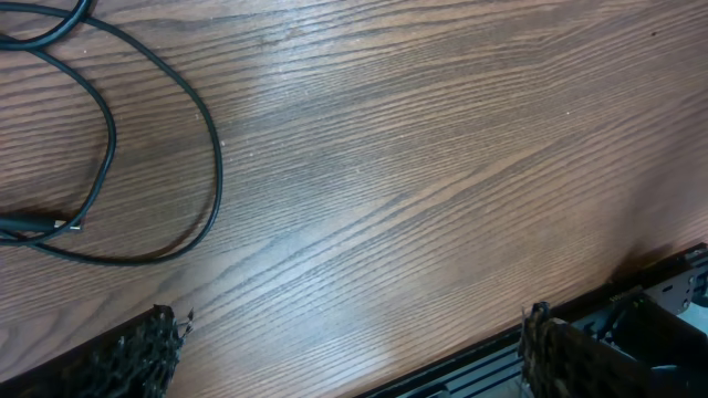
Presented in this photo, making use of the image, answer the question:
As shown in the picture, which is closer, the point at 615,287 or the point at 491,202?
the point at 491,202

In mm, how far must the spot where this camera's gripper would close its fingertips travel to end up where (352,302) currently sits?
234

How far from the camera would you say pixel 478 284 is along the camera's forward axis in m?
0.36

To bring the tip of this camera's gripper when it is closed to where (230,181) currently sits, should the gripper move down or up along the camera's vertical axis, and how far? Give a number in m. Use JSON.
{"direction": "up", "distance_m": 0.046}

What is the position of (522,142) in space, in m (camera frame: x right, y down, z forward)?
(0.145, -0.050, 0.311)

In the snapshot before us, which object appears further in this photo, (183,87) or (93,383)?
(183,87)

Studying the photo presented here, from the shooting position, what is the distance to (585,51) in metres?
0.29

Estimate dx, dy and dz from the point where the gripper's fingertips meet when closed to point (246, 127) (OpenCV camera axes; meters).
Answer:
(-0.072, -0.082, 0.144)

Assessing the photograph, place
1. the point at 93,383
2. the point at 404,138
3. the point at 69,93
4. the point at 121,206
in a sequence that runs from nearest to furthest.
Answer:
1. the point at 93,383
2. the point at 69,93
3. the point at 121,206
4. the point at 404,138

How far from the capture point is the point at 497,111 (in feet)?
0.96

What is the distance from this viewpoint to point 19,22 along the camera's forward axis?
0.19 metres

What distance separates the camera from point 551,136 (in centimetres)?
31.8

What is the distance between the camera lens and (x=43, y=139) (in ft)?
0.68

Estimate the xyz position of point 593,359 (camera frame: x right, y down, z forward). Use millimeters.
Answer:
(47, 32, 70)

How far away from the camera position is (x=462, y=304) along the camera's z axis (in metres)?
0.36

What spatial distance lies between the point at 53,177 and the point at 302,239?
0.16m

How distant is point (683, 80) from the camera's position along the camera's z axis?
0.34 meters

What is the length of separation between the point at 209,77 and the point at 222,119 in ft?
0.09

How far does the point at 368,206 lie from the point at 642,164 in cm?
29.6

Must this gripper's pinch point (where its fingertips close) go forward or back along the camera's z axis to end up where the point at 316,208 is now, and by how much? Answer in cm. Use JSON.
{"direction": "forward", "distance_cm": 18.1}

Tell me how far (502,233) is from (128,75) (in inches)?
12.73

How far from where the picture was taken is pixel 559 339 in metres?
0.08

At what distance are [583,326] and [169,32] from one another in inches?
18.30

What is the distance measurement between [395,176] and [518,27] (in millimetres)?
146

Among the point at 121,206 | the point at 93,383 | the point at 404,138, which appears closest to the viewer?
the point at 93,383

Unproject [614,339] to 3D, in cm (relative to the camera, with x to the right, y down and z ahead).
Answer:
(27.9, 15.1, 38.2)

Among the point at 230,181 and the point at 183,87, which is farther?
the point at 230,181
